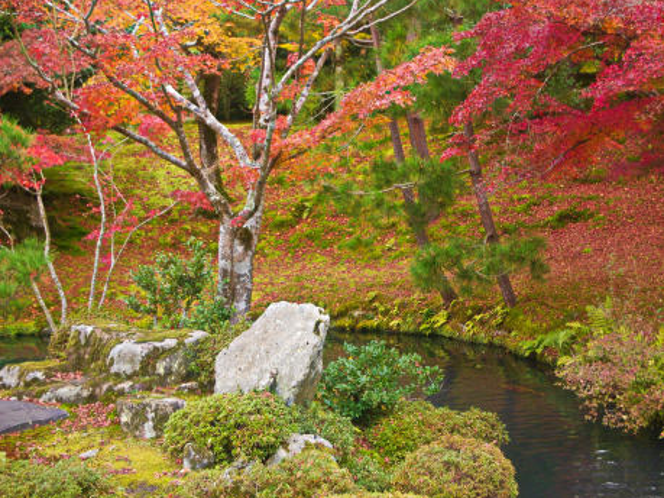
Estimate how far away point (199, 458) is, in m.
4.988
